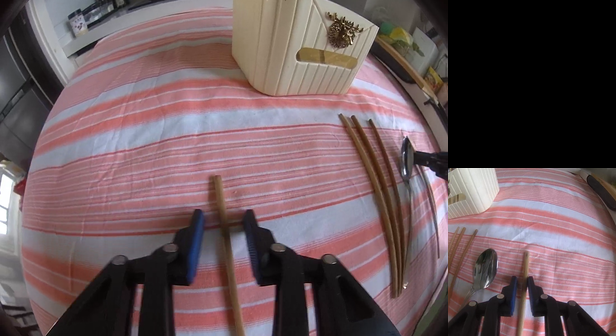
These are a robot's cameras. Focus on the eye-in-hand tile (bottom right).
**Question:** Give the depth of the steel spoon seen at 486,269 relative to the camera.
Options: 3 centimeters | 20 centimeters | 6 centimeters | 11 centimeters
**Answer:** 11 centimeters

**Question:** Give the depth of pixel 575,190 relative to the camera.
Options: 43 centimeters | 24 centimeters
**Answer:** 24 centimeters

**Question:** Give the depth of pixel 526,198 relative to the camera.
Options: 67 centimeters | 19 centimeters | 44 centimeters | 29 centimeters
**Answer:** 19 centimeters

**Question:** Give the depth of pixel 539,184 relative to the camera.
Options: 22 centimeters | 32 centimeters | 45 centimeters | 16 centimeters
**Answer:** 22 centimeters

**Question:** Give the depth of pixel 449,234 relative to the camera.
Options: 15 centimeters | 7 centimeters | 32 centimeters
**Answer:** 15 centimeters

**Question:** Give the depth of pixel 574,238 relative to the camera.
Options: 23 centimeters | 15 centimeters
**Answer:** 15 centimeters

